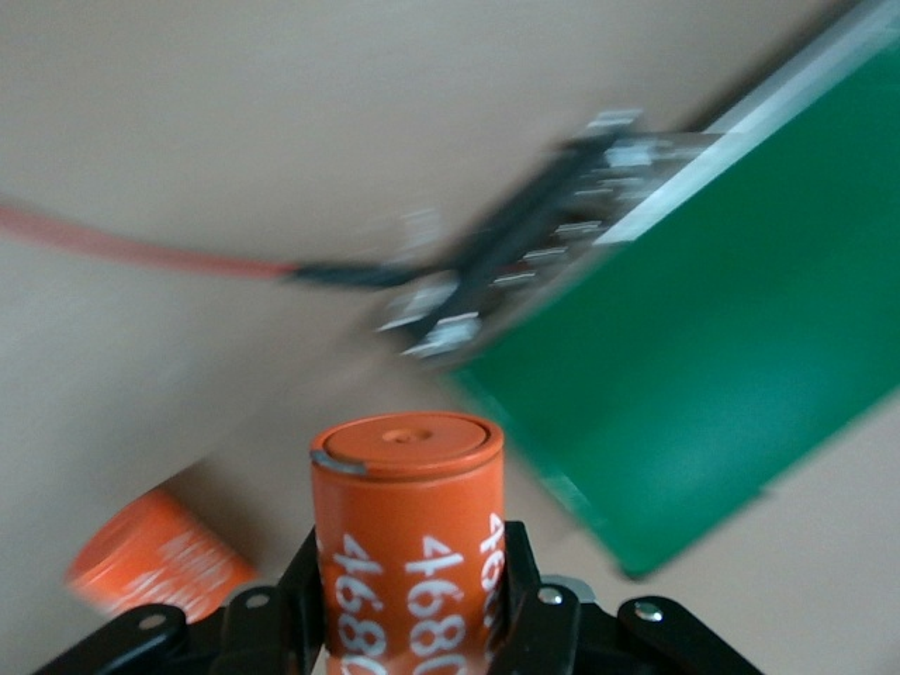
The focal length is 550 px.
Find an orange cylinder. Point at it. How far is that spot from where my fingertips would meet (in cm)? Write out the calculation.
Where the fingertips would meet: pixel (420, 549), depth: about 16.4 cm
Orange cylinder: pixel (408, 484), depth: about 10.9 cm
Forward = object depth - fingertip depth = 10.9 - 16.4 = -5.5 cm
Right of the fingertips: about 0.1 cm
Down from the fingertips: about -3.4 cm
Distance = sqrt(forward^2 + right^2 + down^2) = sqrt((-5.5)^2 + 0.1^2 + (-3.4)^2) = 6.5 cm
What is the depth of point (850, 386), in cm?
23.4
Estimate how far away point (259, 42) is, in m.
0.208
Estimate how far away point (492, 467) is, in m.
0.121
